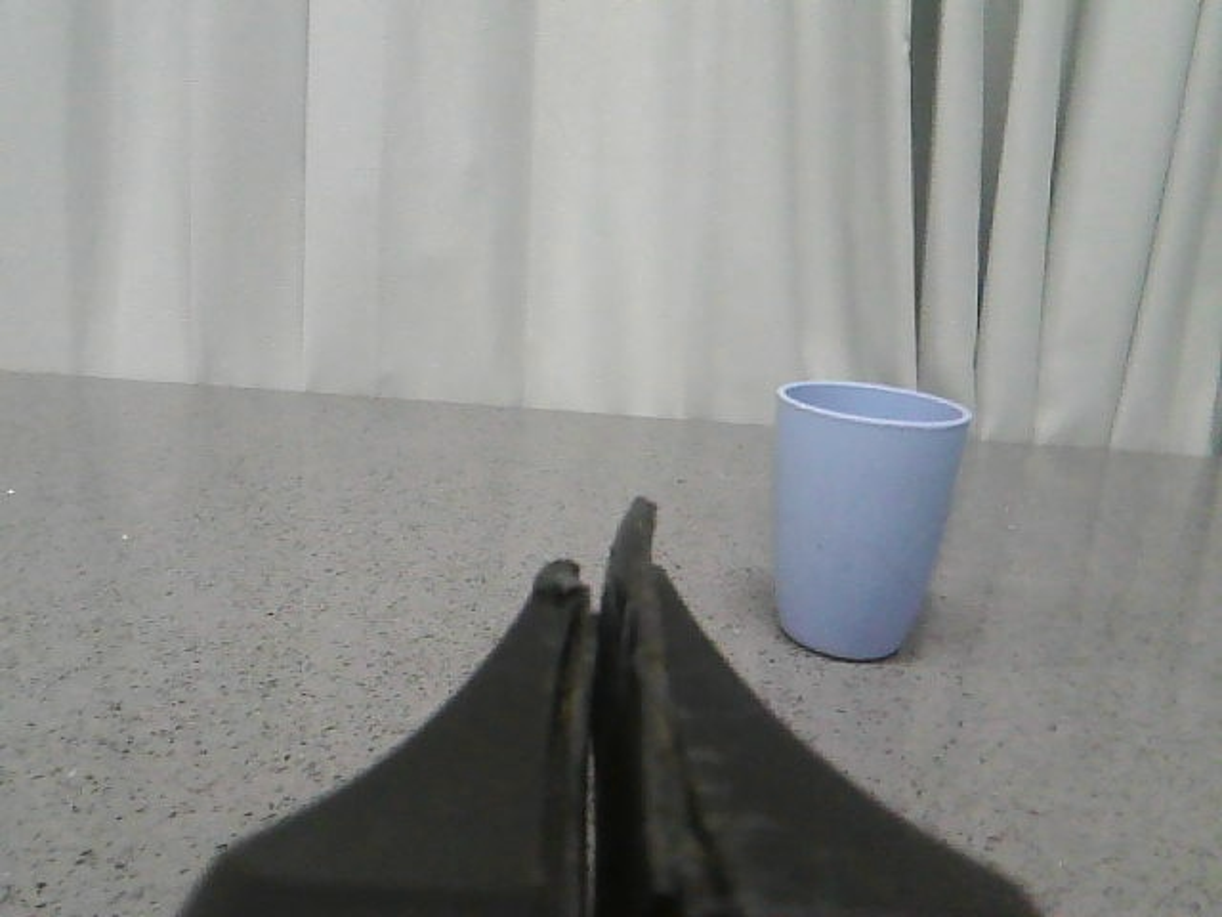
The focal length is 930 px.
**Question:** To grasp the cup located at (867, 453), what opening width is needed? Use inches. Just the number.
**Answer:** 2.7

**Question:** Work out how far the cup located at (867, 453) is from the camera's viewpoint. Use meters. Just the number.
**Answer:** 0.364

